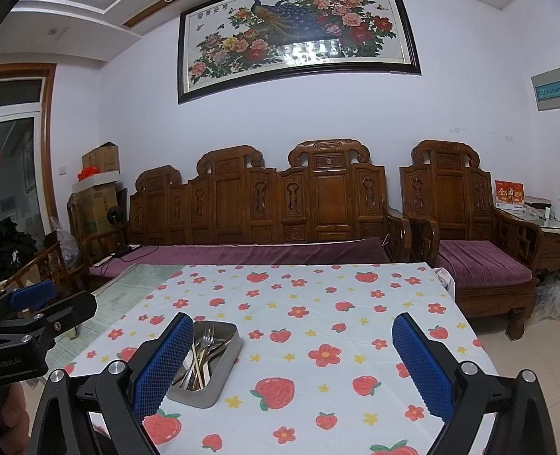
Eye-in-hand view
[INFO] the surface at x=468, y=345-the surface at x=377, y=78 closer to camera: the surface at x=468, y=345
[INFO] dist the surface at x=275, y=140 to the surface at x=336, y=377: 150.6 cm
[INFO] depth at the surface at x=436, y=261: 96.4 cm
